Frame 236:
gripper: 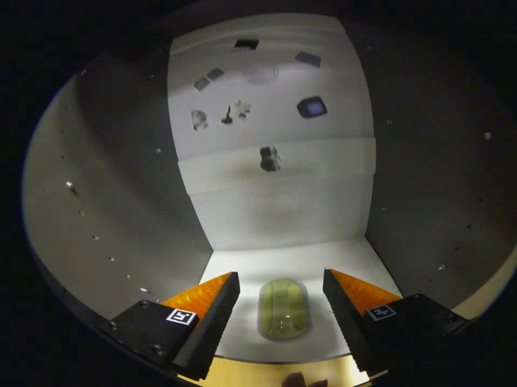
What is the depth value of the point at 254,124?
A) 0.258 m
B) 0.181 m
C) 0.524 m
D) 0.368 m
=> A
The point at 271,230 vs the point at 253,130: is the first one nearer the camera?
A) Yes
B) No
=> B
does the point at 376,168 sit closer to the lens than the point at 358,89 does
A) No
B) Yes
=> A
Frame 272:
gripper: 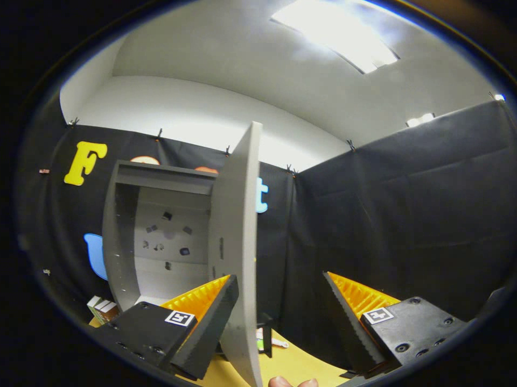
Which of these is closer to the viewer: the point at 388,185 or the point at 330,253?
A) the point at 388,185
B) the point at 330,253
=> A
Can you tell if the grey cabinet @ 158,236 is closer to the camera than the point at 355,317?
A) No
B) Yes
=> A
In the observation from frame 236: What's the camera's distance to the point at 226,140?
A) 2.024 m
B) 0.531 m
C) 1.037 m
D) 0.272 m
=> D
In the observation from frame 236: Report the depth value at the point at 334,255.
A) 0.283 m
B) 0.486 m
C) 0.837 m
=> A
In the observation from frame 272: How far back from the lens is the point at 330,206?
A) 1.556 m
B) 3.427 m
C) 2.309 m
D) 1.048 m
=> D
